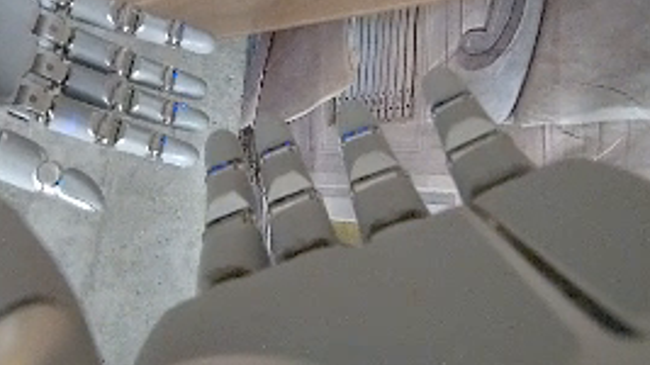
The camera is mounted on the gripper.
Is it the case that point column 458, row 35 lies farther from the camera than point column 305, row 147? Answer: no
How far would I have to move to get from point column 305, row 147 to point column 446, row 30 in a straight line? [cm] Number only. Answer: 25.4
Pick the farther one: point column 566, row 47 or point column 446, row 30. Answer: point column 446, row 30
what is distance of point column 512, row 122 to the camera
[cm] Number only. Answer: 59.5
